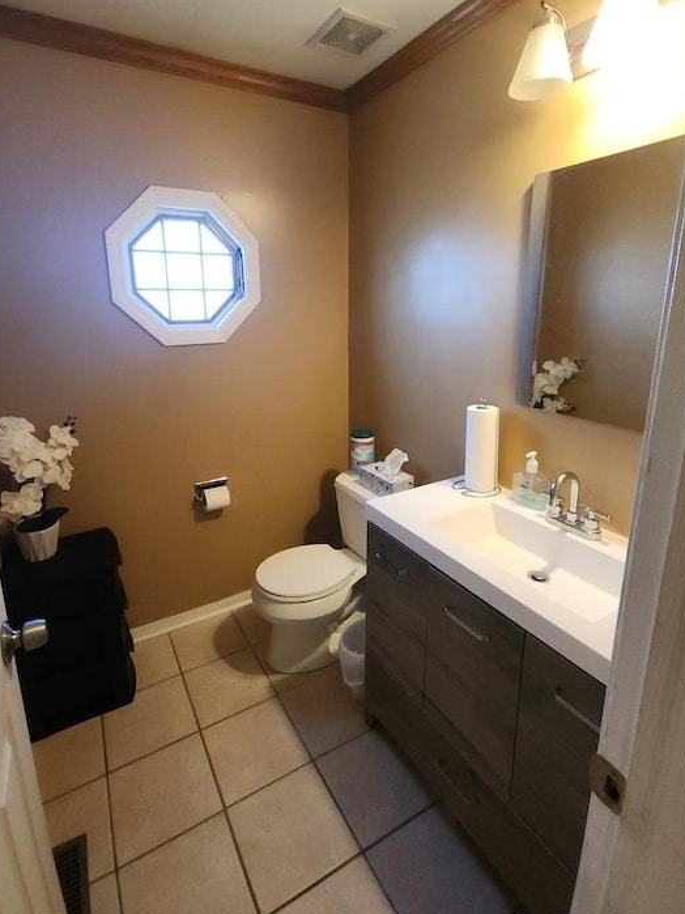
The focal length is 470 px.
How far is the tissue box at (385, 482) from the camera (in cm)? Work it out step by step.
Edges: (360, 470), (414, 486)
Actual size ≈ 24.6 cm
Apparent size = sqrt((414 - 360)^2 + (486 - 470)^2) = 56 px
Distance = focal length * actual size / apparent size = 470 * 24.6 / 56 = 206.5 cm
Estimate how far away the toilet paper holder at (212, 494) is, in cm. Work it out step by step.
Edges: (194, 494), (230, 494)
Actual size ≈ 16.8 cm
Apparent size = 230 - 194 = 36 px
Distance = focal length * actual size / apparent size = 470 * 16.8 / 36 = 219.3 cm
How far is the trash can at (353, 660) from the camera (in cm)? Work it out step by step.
Edges: (358, 614), (356, 696)
Actual size ≈ 31.9 cm
Apparent size = sqrt((358 - 356)^2 + (696 - 614)^2) = 82 px
Distance = focal length * actual size / apparent size = 470 * 31.9 / 82 = 182.8 cm
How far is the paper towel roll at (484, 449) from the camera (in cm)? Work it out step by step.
Edges: (483, 403), (480, 495)
Actual size ≈ 31.5 cm
Apparent size = sqrt((483 - 480)^2 + (495 - 403)^2) = 92 px
Distance = focal length * actual size / apparent size = 470 * 31.5 / 92 = 160.9 cm
